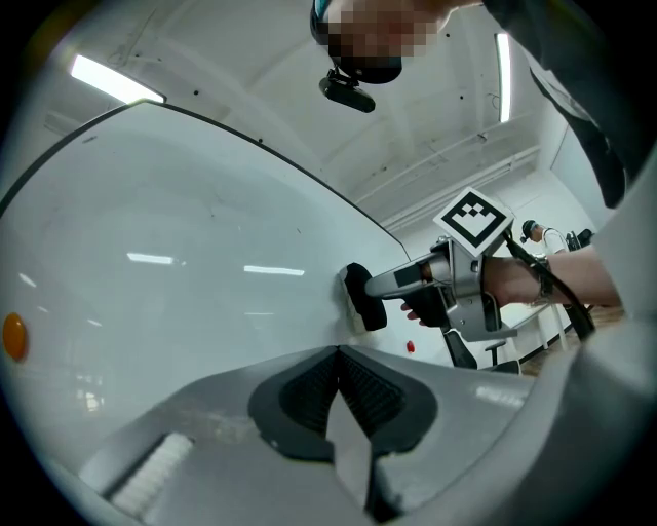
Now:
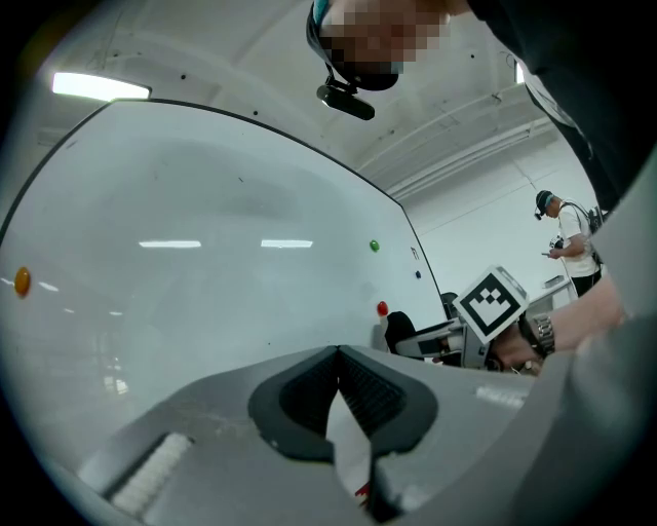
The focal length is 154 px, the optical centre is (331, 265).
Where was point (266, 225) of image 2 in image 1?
[329, 284]
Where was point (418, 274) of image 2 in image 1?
hidden
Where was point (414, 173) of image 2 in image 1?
[404, 208]
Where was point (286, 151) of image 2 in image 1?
[322, 199]
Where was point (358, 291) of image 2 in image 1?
[394, 336]
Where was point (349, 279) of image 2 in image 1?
[388, 327]
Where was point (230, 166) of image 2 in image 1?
[286, 217]
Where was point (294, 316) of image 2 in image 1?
hidden
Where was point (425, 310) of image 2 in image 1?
[433, 344]
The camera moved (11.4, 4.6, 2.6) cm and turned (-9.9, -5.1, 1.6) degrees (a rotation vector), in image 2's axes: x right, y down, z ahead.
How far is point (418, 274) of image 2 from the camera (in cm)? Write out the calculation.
Same point in image 1: hidden, so can't triangulate
Depth by eye ≈ 51.2 cm
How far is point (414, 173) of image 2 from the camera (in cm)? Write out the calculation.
Same point in image 1: (404, 208)
Lens distortion: too large to triangulate
Depth by eye ≈ 197.8 cm
